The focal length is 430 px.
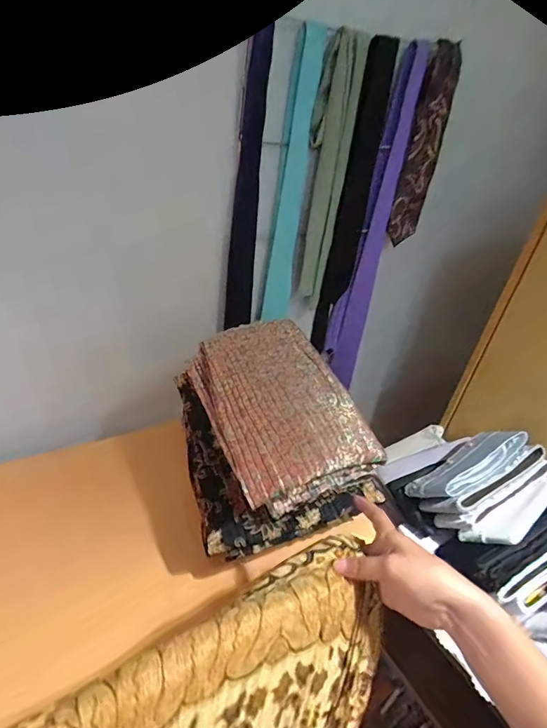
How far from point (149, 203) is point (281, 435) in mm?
686

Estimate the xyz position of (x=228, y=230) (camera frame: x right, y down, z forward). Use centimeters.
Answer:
(-7.7, -22.9, 72.9)

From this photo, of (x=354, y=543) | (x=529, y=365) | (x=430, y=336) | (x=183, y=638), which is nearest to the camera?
(x=183, y=638)

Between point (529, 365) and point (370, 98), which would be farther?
point (529, 365)

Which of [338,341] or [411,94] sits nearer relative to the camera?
[411,94]

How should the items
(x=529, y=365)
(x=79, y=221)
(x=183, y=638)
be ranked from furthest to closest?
(x=79, y=221)
(x=529, y=365)
(x=183, y=638)

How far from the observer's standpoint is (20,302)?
90.8cm

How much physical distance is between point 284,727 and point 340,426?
1.019 ft

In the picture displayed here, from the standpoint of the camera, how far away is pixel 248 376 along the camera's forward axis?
600mm

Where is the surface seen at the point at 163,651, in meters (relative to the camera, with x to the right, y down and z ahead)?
(-0.076, 0.200, 0.294)

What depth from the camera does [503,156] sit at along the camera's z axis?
27.41 inches

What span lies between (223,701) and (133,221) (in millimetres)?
917

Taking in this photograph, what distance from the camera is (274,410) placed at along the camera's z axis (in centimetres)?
56.6

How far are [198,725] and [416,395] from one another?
113.7 cm

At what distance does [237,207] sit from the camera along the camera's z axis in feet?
2.349

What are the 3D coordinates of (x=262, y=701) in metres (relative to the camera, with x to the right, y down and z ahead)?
(-0.009, 0.259, 0.325)

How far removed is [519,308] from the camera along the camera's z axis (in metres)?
0.794

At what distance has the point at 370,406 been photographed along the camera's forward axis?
1476 mm

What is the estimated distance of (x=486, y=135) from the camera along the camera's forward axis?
727 mm

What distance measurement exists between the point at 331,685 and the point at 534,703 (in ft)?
0.517

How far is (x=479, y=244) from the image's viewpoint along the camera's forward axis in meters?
0.881

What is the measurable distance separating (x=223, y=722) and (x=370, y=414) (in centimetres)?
123.9
